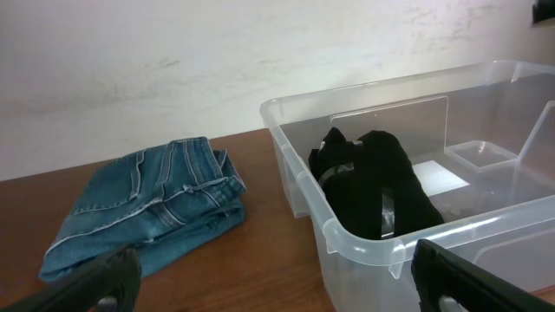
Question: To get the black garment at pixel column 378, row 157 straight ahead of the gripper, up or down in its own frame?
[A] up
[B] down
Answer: B

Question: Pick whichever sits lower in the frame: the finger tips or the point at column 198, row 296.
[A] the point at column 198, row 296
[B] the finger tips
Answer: A

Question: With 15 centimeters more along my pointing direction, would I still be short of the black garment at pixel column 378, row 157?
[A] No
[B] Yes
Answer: B

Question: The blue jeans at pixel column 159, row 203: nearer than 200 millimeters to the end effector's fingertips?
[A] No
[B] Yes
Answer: A

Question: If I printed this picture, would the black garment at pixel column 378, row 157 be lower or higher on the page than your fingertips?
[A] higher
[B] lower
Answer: A

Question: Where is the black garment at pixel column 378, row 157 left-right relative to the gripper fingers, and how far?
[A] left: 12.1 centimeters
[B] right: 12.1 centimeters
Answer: B

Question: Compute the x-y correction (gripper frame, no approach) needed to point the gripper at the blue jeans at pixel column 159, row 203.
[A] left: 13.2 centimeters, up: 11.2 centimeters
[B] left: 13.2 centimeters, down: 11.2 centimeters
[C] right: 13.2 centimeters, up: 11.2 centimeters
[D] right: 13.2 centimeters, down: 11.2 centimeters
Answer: B

